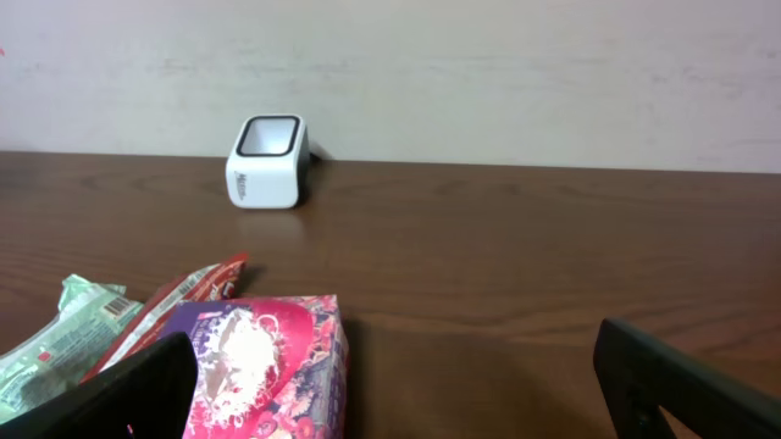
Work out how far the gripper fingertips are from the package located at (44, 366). ~281 mm
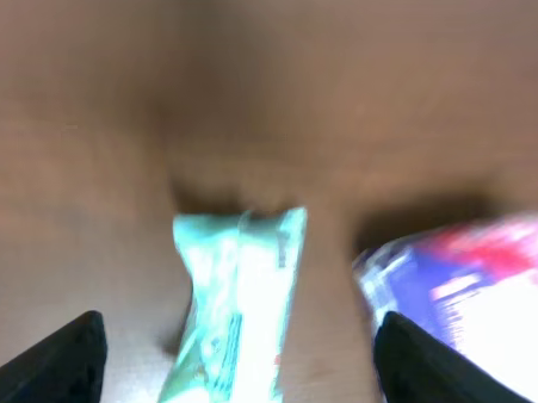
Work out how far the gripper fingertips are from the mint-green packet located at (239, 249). ~102 mm
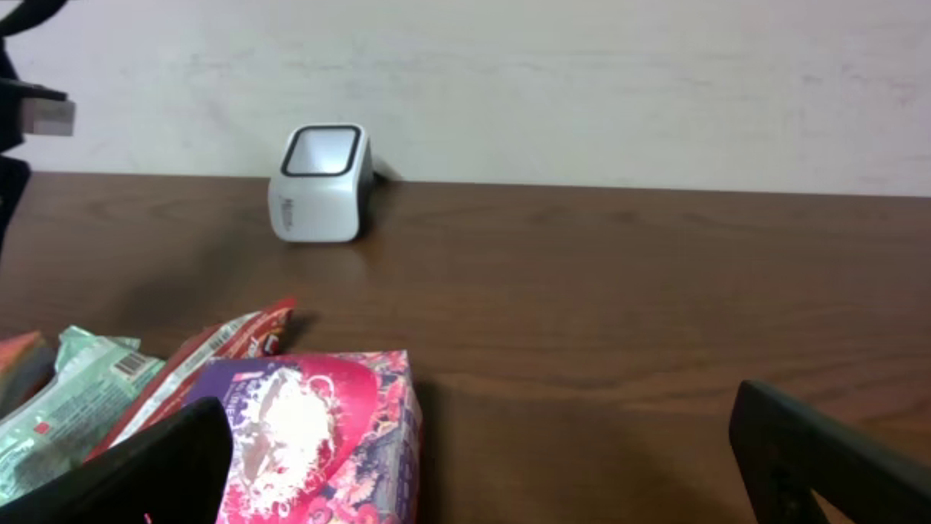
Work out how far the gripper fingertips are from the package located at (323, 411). ~165 mm
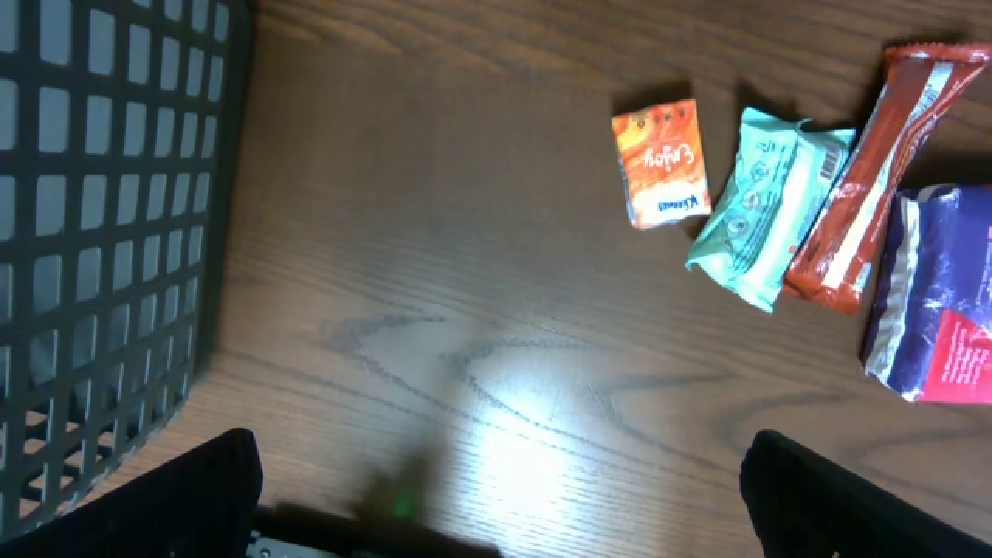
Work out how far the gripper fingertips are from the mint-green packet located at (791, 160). ~293 mm
